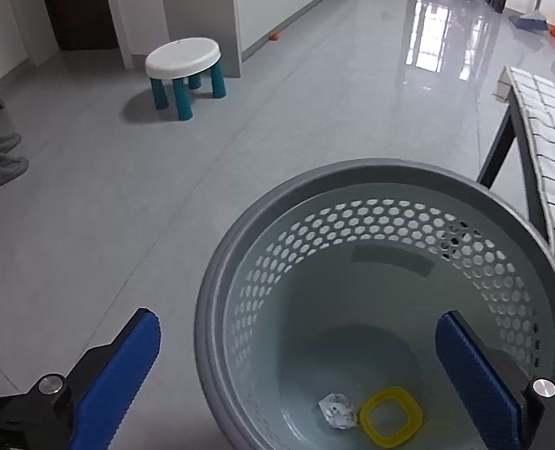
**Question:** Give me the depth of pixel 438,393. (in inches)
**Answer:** 13.7in from the camera.

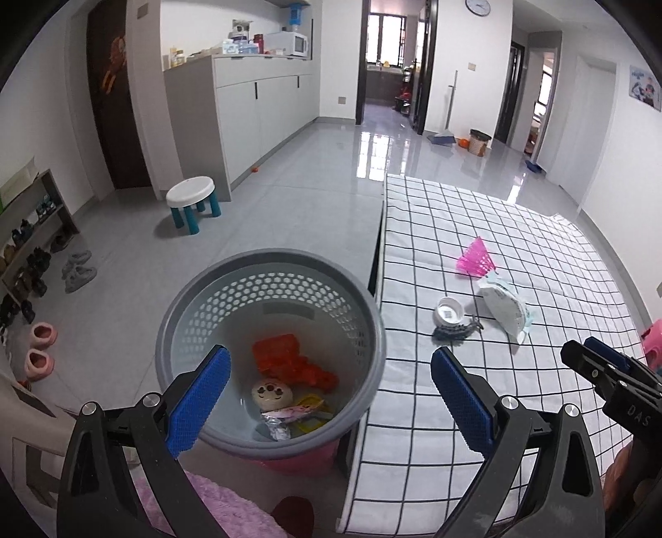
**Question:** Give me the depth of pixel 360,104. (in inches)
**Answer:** 98.9in from the camera.

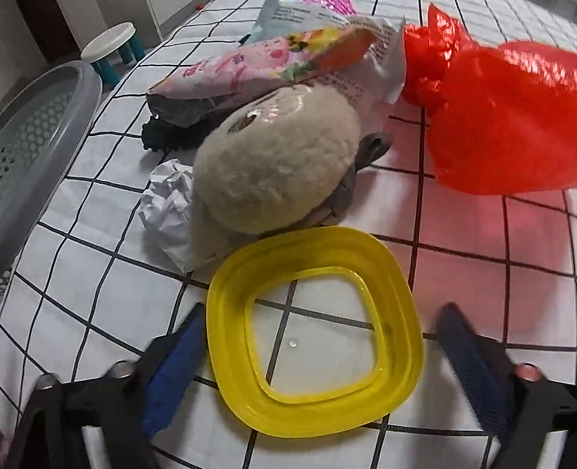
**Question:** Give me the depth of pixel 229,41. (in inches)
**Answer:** 8.6in from the camera.

